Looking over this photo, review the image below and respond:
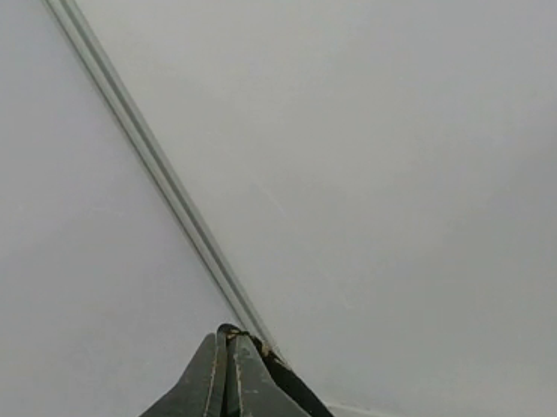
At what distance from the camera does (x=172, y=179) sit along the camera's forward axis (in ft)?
3.129

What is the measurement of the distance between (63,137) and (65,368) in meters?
0.334

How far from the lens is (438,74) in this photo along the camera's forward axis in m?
0.589

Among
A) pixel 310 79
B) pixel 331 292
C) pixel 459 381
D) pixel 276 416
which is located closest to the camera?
pixel 276 416

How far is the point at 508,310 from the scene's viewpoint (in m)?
0.686

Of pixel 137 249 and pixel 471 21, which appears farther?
pixel 137 249

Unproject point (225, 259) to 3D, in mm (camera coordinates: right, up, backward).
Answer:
(-91, -87, -993)

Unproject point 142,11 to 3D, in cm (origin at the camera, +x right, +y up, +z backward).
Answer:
(-18.0, 25.8, -79.4)

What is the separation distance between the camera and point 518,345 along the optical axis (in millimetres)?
704

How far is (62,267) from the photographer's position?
82.4 centimetres

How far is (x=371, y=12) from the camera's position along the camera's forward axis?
600 mm

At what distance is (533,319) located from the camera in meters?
0.671

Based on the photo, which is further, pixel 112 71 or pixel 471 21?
pixel 112 71

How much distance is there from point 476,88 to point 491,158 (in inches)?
2.85

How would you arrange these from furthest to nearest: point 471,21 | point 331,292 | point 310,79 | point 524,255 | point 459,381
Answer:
point 331,292, point 459,381, point 310,79, point 524,255, point 471,21

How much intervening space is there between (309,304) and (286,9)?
45.0cm

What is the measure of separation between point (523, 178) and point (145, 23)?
51.2cm

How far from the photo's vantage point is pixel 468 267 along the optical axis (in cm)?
68.6

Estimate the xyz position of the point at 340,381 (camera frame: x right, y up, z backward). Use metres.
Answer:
(0.106, -0.293, -0.986)

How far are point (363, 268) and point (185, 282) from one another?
317mm

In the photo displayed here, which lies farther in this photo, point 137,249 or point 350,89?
point 137,249

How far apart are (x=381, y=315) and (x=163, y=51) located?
1.533 feet

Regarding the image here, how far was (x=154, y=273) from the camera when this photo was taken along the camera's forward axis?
0.925m
